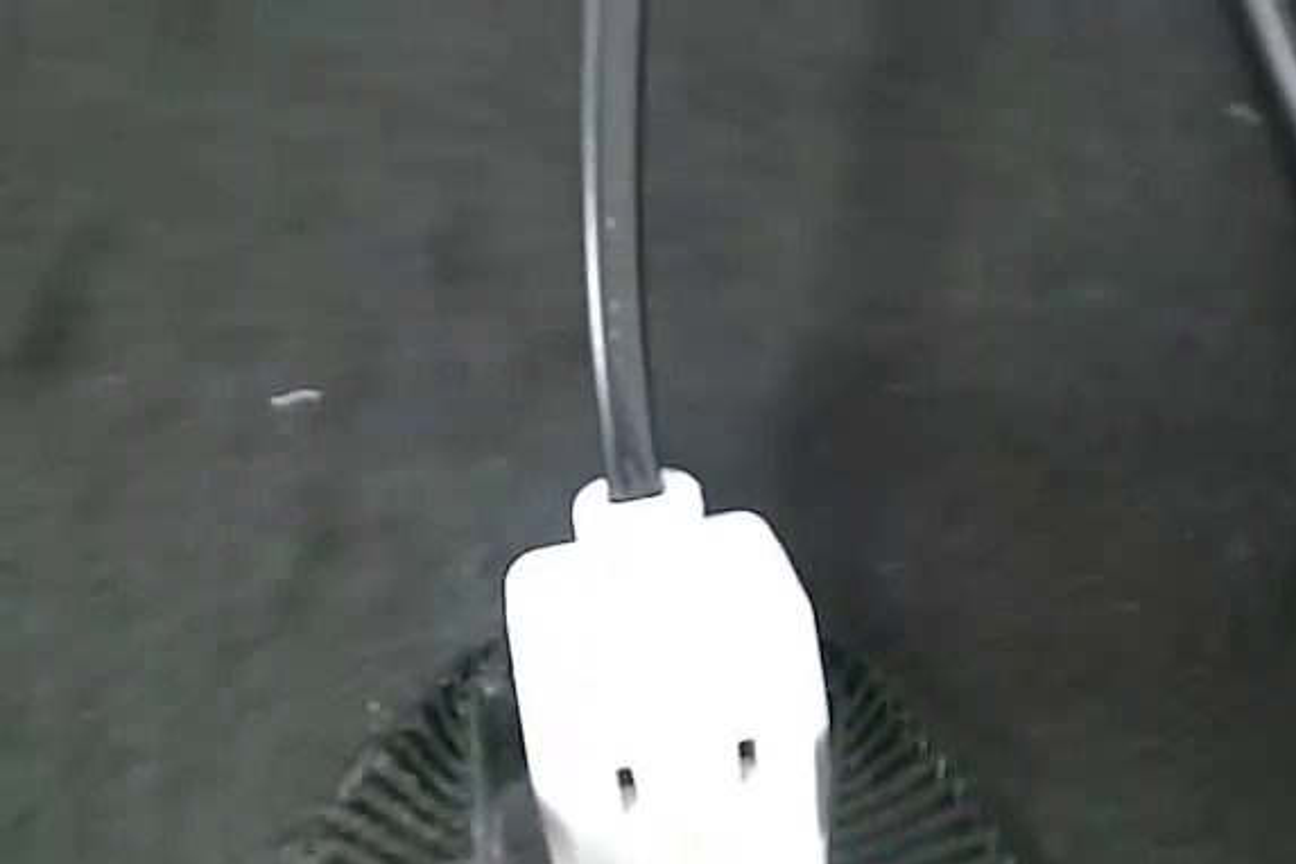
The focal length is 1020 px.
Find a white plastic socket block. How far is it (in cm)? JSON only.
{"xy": [695, 733], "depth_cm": 11.1}
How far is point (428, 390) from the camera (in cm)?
13.8
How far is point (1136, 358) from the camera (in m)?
0.13
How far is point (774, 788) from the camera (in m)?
0.11
